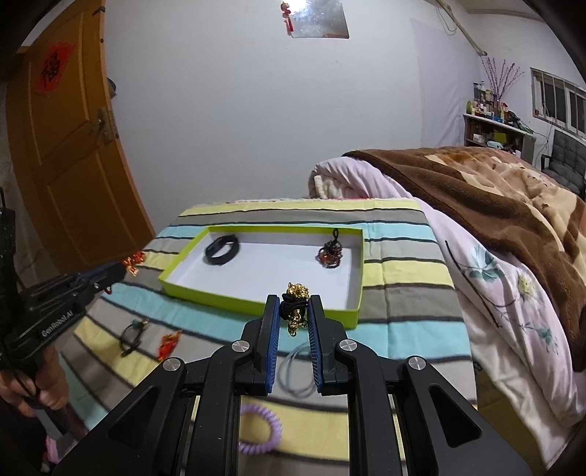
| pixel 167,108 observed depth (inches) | 37.9 |
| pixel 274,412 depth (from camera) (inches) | 6.4 |
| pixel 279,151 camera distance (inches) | 50.7 |
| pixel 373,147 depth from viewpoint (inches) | 55.5 |
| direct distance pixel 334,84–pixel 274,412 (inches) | 59.8 |
